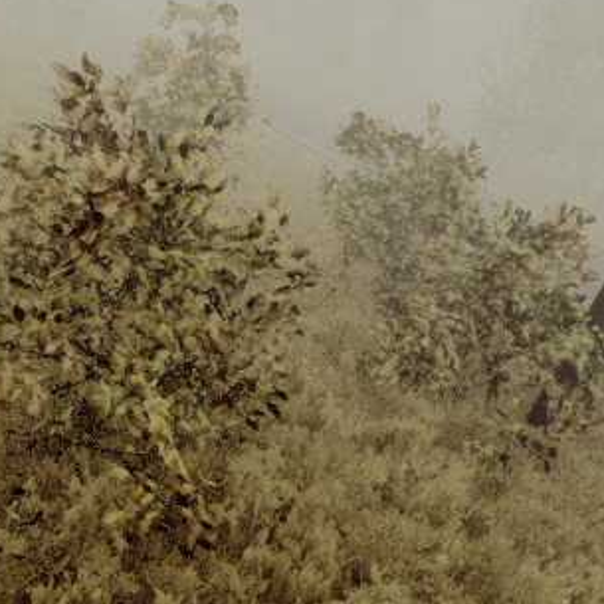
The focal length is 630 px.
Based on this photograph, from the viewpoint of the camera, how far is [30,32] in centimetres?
1965

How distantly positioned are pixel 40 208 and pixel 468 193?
687 centimetres

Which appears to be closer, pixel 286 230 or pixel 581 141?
pixel 286 230

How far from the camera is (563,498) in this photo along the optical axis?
6.31m

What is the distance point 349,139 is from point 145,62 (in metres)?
2.86

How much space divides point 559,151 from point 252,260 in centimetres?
2835

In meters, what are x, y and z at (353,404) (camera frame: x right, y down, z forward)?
(0.53, 1.12, 6.86)

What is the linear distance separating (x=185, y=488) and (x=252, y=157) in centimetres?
1216

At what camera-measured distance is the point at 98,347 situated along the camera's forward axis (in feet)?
20.1

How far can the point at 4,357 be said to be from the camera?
365 centimetres

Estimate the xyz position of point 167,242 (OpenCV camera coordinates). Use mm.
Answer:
(-791, -339, 3638)

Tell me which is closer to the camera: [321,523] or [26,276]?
[26,276]

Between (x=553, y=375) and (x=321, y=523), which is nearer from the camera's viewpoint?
(x=321, y=523)

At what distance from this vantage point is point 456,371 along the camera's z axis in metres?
7.22

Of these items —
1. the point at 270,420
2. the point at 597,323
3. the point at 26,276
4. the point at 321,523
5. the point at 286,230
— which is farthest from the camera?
the point at 286,230

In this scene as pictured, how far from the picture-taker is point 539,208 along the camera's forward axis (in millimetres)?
24129

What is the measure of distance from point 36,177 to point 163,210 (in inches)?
29.6

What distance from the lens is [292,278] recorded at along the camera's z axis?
150 inches

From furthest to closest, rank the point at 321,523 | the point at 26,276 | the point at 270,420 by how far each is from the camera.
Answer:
the point at 270,420
the point at 321,523
the point at 26,276

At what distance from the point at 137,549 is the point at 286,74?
3062 cm

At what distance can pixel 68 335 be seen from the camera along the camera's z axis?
4.29m

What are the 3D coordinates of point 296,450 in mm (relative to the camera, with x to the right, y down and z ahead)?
(-67, 1263, 5331)
